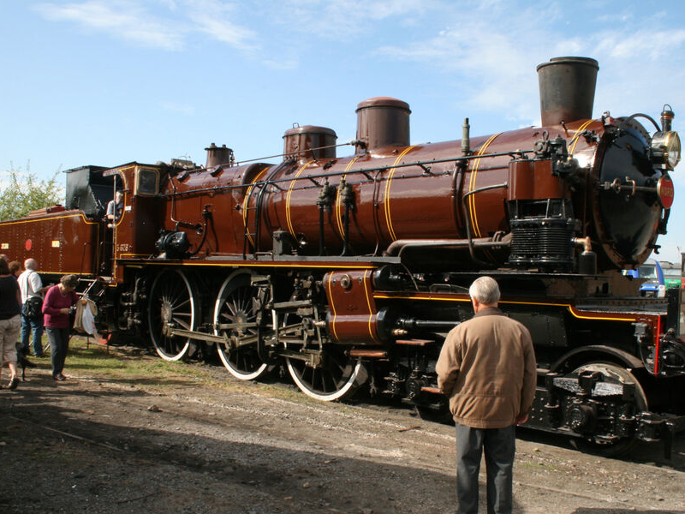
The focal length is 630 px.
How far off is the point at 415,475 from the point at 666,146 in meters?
4.22

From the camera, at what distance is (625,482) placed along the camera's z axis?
16.4 ft

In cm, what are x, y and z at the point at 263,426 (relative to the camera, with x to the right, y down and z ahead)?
(-79, 169, 630)

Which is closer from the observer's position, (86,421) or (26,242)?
(86,421)

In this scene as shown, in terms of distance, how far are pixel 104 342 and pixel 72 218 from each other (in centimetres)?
292

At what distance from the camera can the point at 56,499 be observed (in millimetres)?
4132

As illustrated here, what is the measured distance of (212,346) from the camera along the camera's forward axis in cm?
1012

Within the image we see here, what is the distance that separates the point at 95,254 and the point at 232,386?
525 centimetres

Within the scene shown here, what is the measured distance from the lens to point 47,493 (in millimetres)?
4218

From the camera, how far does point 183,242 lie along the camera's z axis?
32.8 feet

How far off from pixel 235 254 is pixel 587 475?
240 inches

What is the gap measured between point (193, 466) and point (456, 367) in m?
2.37

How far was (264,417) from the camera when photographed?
21.9 feet

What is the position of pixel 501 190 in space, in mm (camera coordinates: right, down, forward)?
(1597, -667, 6322)

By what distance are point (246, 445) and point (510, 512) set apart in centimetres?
258

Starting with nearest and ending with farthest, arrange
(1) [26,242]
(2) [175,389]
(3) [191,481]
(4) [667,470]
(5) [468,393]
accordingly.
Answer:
(5) [468,393]
(3) [191,481]
(4) [667,470]
(2) [175,389]
(1) [26,242]

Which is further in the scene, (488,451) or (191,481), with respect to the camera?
(191,481)

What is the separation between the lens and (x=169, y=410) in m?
6.78

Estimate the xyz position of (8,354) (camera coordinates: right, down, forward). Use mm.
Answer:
(-4008, 1165, 7545)

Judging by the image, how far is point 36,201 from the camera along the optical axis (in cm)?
2646

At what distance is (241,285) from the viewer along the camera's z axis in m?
9.12

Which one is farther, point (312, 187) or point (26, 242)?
point (26, 242)

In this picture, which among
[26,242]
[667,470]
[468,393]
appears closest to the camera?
[468,393]
